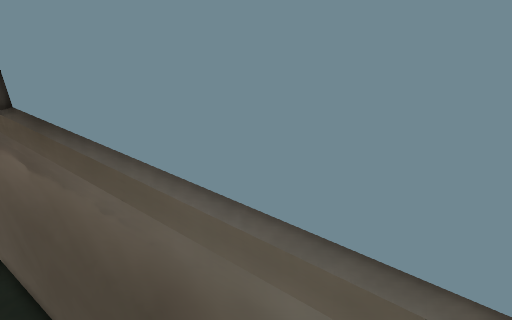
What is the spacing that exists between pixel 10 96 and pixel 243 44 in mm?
633

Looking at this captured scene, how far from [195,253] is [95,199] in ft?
0.877

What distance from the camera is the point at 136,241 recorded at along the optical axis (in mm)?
681

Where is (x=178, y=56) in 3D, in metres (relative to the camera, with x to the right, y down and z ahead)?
(-0.067, -0.089, 0.401)

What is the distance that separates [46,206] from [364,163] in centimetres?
86.0

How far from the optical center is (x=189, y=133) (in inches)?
17.03

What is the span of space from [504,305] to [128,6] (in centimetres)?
38.0

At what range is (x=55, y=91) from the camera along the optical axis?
2.114 ft

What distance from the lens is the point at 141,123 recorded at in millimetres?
494

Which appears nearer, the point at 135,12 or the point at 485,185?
the point at 485,185

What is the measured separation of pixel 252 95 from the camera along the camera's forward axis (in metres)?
0.349

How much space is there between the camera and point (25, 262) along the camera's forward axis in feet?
4.566

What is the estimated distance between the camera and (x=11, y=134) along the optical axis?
30.70 inches

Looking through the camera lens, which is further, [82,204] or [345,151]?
[82,204]

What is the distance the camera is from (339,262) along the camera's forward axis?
12.60 inches

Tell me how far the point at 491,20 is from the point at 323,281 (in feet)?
0.629

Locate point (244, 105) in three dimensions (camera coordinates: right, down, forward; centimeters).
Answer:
(-0.9, -4.2, 36.0)

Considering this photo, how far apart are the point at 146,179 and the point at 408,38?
31.6 cm

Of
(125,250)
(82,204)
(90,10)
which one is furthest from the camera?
(82,204)

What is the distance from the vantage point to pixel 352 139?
0.295 metres

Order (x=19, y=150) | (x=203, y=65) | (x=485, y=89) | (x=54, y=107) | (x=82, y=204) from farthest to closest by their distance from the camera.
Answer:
(x=19, y=150) → (x=82, y=204) → (x=54, y=107) → (x=203, y=65) → (x=485, y=89)

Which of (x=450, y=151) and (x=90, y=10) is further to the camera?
(x=90, y=10)

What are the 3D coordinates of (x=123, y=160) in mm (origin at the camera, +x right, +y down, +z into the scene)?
(-152, 1, 535)
